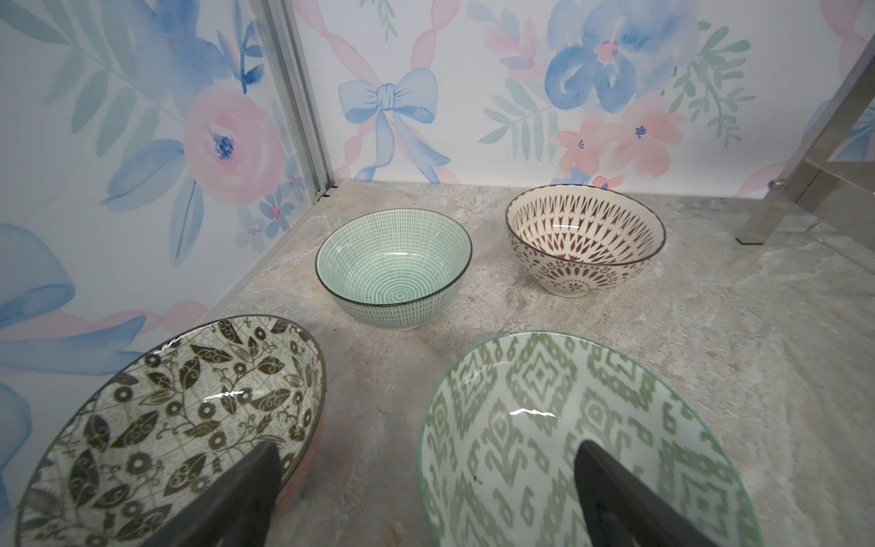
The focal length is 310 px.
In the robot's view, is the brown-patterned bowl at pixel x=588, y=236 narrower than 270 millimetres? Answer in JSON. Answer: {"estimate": true}
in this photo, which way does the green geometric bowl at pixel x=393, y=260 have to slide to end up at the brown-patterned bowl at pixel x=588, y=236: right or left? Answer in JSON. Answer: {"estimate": "right"}
